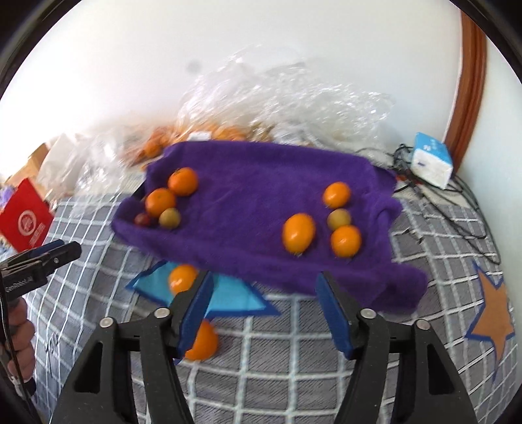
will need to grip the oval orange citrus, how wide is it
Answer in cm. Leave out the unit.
3.4
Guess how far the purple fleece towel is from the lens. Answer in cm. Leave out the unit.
26.8
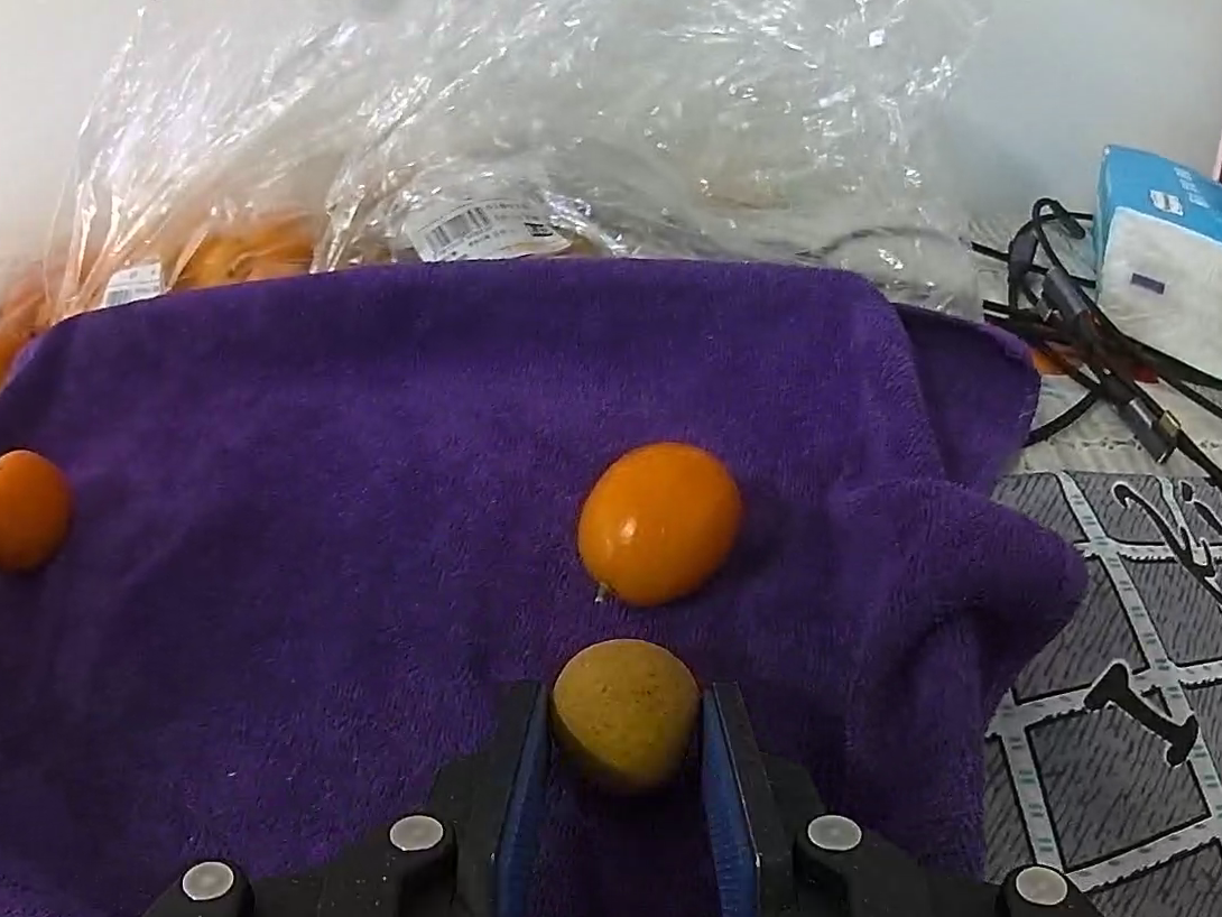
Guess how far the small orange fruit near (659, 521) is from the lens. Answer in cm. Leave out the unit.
13.6
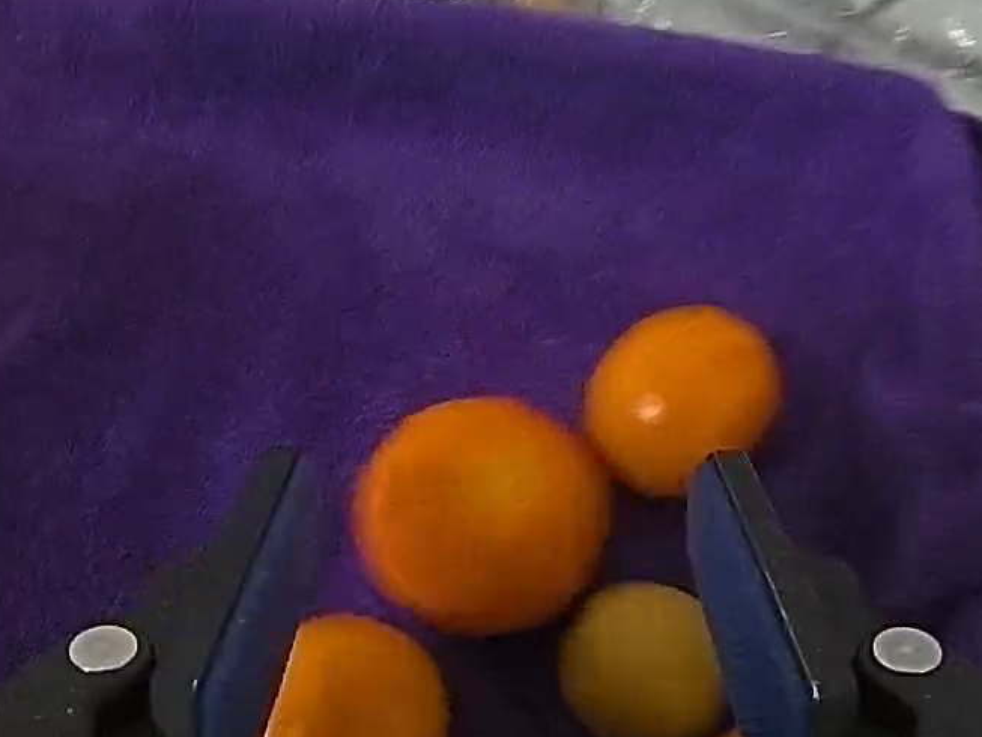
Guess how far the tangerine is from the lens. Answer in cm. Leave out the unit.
15.2
